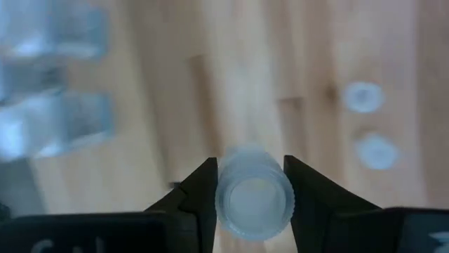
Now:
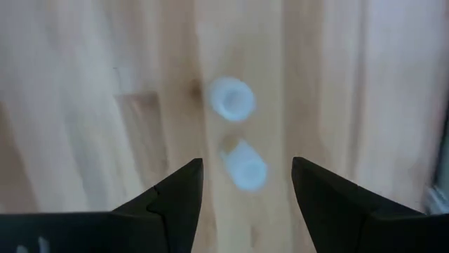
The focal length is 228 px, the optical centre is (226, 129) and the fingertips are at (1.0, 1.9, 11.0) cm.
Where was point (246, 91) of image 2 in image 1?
[376, 90]
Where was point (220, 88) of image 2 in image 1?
[353, 89]
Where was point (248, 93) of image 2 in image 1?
[377, 91]
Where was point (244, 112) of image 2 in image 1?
[373, 106]
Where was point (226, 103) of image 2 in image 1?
[357, 100]
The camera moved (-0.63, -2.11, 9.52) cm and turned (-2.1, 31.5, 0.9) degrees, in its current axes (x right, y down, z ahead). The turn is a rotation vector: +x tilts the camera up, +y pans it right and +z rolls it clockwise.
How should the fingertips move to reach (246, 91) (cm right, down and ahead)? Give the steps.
In image 1: (376, 90)
Lens distortion: small, but the point shifts too little to triangulate reliably
Depth ≈ 18.0 cm
Right of the camera = (x − centre x) × depth / focal length = (246 − 226) × 18.0 / 228 = 1.6 cm
Down from the camera = (y − centre y) × depth / focal length = (91 − 129) × 18.0 / 228 = -3.0 cm
From the fingertips = (right, down, depth) − fingertips = (1.6, -3.0, 18.0) − (1.0, 1.9, 11.0) = (0.6, -4.9, 7.0) cm
Between the fingers? no
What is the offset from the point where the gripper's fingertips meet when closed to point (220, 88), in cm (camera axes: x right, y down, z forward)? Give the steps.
In image 1: (353, 89)
Lens distortion: small
With the camera's turn undone = (353, 89) rotated by (2.1, -31.5, -0.9) degrees = (216, 85)
Disparity in x = 216 − 220 = -4 px, too small to triangulate
Depth ≈ 18.1 cm
Right of the camera = (x − centre x) × depth / focal length = (220 − 226) × 18.1 / 228 = -0.5 cm
Down from the camera = (y − centre y) × depth / focal length = (88 − 129) × 18.1 / 228 = -3.3 cm
From the fingertips = (right, down, depth) − fingertips = (-0.5, -3.3, 18.1) − (1.0, 1.9, 11.0) = (-1.5, -5.2, 7.1) cm
Between the fingers? no
